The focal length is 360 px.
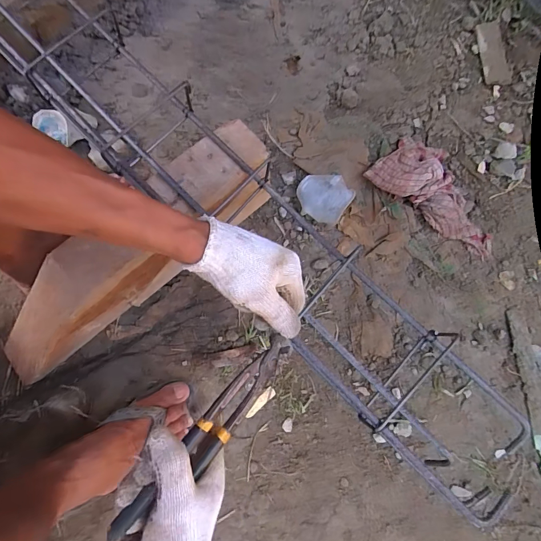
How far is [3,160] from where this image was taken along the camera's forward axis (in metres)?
0.243

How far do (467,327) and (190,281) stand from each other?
47.1 cm

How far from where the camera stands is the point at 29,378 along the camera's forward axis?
535 millimetres

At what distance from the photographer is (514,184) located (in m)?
0.661

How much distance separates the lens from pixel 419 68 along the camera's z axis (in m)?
0.730

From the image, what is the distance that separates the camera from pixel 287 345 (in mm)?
381

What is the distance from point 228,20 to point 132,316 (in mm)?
627

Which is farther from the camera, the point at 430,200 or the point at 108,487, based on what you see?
the point at 430,200

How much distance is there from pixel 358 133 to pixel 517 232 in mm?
339

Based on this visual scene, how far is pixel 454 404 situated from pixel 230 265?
18.06 inches

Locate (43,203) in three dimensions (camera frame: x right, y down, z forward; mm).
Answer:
(-165, -49, 263)

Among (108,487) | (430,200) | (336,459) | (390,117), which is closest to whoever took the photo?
(108,487)

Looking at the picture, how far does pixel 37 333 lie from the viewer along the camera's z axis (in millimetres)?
509

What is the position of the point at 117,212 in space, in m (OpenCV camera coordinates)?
(-0.120, -0.046, 0.285)

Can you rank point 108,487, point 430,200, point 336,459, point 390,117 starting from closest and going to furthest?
point 108,487, point 336,459, point 430,200, point 390,117

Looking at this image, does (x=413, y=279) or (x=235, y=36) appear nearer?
(x=413, y=279)

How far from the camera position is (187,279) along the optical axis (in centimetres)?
61.3

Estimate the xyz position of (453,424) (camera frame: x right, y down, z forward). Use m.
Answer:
(0.285, 0.240, 0.563)

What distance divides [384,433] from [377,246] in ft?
1.114

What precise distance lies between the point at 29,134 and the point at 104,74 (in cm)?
56.6

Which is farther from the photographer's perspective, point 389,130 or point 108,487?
point 389,130

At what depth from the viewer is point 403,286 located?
627mm

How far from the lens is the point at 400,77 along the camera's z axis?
0.723 m
